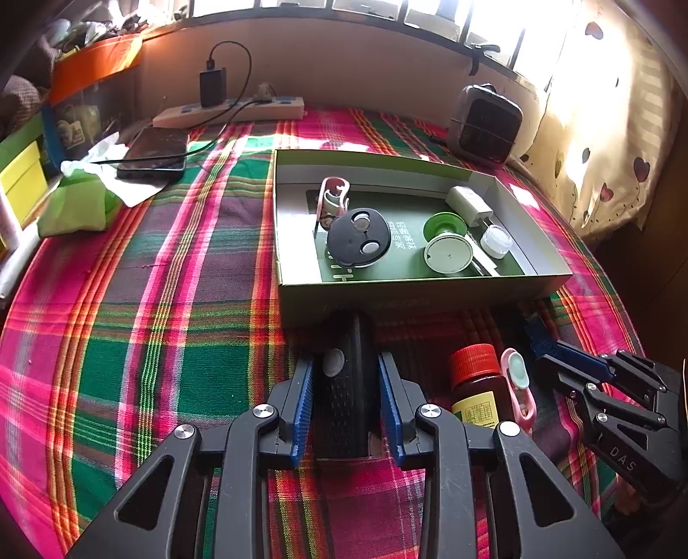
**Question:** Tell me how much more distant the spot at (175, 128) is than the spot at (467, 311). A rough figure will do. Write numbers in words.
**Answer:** ten centimetres

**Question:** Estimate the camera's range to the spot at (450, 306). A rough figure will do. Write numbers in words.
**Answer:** sixteen centimetres

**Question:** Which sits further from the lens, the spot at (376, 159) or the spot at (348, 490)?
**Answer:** the spot at (376, 159)

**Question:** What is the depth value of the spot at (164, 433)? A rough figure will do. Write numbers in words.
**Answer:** nine centimetres

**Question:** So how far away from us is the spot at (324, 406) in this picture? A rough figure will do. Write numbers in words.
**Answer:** ten centimetres

